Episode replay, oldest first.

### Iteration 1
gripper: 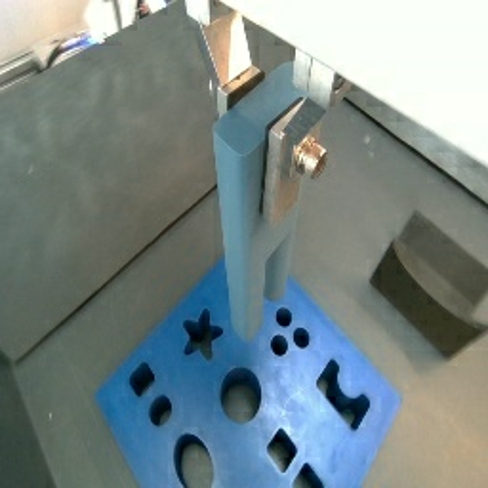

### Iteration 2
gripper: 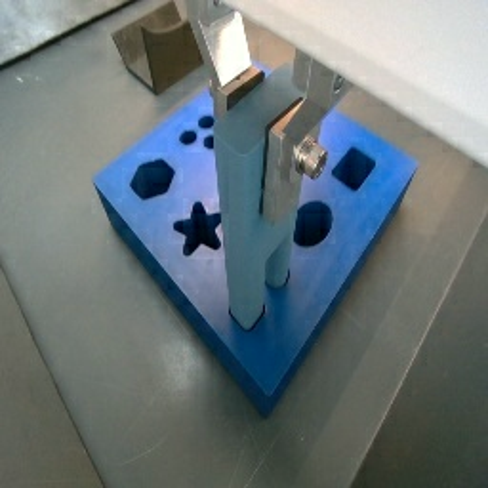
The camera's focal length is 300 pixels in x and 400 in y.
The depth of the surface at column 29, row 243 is 32 cm.
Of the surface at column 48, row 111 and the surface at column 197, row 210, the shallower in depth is the surface at column 197, row 210.
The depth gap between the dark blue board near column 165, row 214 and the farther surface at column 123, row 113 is 15 cm.
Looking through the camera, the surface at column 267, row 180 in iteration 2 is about 13 cm away.
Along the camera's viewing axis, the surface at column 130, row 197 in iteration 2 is 28 cm out.
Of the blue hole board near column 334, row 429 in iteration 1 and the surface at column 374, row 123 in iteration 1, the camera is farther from the surface at column 374, row 123 in iteration 1.
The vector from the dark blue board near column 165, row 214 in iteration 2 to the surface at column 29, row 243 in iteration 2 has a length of 17 cm.
